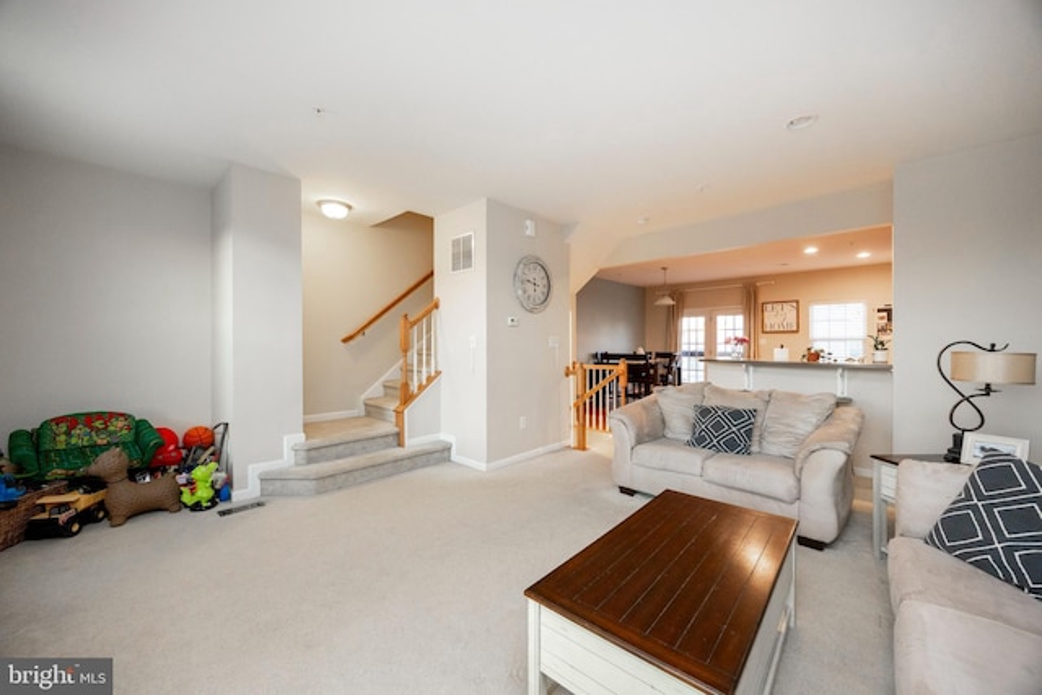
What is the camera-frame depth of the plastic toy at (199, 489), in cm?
313.7
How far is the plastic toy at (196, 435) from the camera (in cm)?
356.8
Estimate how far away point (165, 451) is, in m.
3.408
